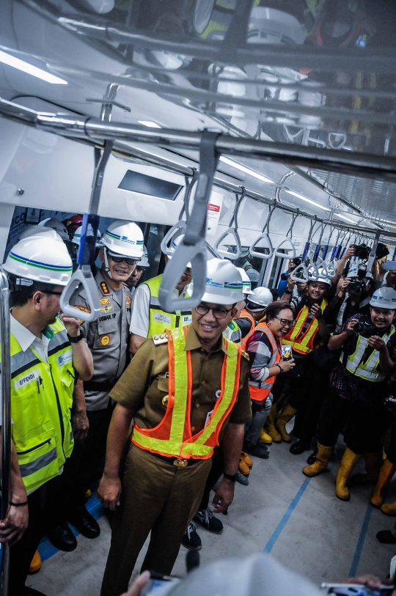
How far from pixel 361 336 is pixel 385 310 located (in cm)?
38

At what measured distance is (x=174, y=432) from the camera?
2320mm

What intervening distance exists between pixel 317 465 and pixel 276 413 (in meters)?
0.87

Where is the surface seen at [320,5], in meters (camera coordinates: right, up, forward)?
(0.17, 0.41, 0.60)

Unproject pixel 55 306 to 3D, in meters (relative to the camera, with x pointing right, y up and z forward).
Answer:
(-0.73, -0.04, 2.19)

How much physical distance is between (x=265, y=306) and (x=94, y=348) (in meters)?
2.17

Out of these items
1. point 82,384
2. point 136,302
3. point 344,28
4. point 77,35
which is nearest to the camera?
point 344,28

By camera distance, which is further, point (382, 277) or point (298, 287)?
point (382, 277)

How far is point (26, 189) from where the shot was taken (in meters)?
2.69

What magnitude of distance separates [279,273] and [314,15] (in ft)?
28.6

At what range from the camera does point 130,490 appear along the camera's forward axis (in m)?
2.40

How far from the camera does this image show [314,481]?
4789 millimetres

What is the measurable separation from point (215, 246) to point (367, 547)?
322 centimetres

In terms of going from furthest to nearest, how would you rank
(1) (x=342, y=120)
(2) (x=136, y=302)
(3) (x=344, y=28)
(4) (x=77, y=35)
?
(2) (x=136, y=302) > (1) (x=342, y=120) > (4) (x=77, y=35) > (3) (x=344, y=28)

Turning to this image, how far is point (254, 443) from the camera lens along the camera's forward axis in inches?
179

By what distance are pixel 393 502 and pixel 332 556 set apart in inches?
52.5

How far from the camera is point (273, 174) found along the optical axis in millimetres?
3316

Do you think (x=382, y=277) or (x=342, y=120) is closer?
(x=342, y=120)

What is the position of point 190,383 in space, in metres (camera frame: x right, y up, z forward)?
(-0.04, -0.46, 2.31)

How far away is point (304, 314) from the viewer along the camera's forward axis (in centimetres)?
543

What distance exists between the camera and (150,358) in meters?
2.34

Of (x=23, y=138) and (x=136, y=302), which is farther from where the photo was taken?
(x=136, y=302)

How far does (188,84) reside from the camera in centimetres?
118
